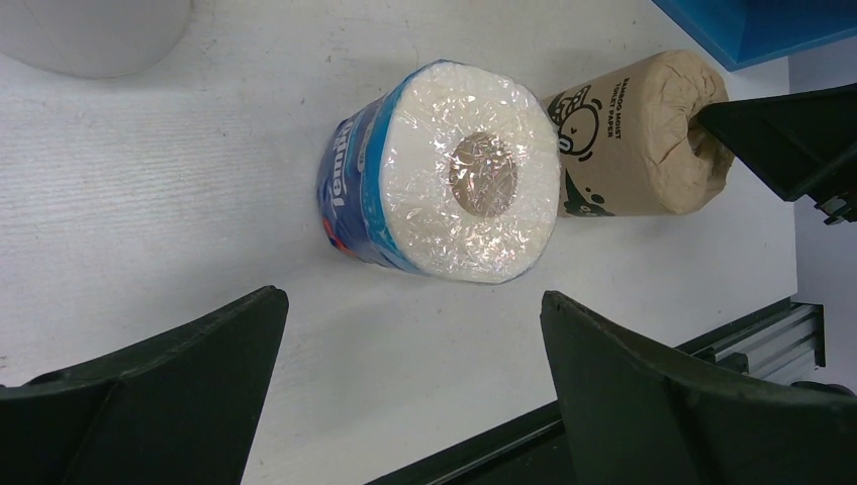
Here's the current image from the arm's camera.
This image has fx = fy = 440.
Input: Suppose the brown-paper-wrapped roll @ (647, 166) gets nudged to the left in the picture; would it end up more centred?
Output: Yes
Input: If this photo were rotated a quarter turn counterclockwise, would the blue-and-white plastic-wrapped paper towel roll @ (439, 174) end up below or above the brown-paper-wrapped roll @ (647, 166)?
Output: Below
